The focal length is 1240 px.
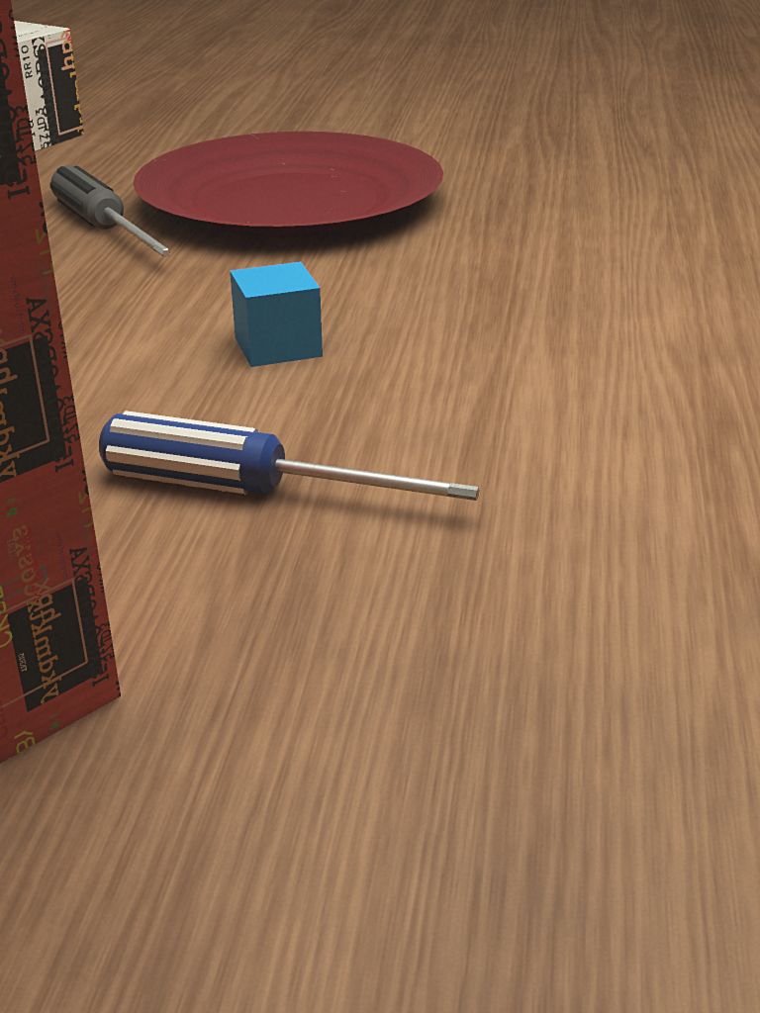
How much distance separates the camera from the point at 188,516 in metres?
0.431

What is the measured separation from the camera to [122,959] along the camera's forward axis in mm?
276

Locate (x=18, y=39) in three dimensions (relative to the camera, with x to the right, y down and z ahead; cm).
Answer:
(-22.6, -29.2, 77.3)

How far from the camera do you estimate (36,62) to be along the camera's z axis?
785 mm

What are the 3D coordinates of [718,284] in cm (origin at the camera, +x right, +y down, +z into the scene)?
(16.5, -10.8, 60.4)

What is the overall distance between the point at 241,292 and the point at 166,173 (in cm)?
22.9

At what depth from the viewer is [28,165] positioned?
0.879 ft

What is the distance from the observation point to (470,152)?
31.28 inches

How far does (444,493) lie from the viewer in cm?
42.1

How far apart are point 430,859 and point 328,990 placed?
44mm

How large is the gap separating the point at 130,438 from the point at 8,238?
0.172 meters

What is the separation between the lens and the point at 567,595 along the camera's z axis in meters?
0.390

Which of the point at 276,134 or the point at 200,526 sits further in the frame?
the point at 276,134

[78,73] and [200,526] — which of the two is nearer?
[200,526]

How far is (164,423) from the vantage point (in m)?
0.442

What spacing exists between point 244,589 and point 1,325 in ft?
0.461

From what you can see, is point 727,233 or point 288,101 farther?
point 288,101
